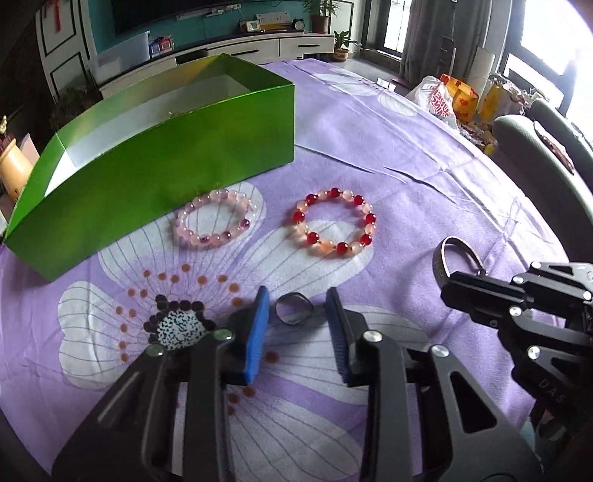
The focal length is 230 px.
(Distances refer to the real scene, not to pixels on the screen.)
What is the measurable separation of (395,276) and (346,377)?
0.291 feet

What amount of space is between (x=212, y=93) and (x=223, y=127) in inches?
7.97

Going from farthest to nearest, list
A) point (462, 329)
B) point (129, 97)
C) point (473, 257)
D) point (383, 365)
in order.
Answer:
1. point (129, 97)
2. point (473, 257)
3. point (462, 329)
4. point (383, 365)

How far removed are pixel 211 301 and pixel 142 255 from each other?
0.229 ft

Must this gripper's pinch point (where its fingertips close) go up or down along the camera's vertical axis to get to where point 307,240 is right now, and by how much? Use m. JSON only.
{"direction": "up", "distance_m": 0.031}

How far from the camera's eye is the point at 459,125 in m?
0.873

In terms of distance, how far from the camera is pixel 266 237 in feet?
0.498

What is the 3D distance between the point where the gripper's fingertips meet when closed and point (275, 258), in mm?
27

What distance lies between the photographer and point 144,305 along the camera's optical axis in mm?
120

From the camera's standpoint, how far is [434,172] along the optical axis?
7.81 inches

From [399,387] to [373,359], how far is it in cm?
1.7

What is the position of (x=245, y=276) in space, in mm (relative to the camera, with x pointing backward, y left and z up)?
(-136, 32, -26)

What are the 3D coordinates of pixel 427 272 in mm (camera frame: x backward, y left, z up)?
(-137, -90, -26)

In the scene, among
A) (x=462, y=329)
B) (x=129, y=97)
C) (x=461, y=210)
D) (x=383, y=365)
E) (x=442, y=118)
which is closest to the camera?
(x=383, y=365)

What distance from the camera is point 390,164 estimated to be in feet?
0.654

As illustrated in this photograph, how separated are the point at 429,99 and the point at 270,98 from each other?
0.967 meters

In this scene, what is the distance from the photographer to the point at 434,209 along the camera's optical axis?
17.0cm

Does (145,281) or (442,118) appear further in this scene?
(442,118)

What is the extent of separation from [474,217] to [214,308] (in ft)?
0.754

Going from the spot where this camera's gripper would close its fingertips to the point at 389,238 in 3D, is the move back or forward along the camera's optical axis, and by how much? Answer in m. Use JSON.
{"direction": "forward", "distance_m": 0.022}

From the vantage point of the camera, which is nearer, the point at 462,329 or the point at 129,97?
the point at 462,329

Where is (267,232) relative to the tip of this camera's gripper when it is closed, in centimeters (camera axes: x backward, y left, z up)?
(-2.3, 2.0, 3.7)

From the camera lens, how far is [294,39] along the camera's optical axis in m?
1.395

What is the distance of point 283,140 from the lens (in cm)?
17.0

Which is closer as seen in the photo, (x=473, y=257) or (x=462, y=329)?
(x=462, y=329)

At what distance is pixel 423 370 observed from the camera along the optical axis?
62mm

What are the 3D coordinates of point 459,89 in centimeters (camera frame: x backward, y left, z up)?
(-82.5, -90.4, 81.2)
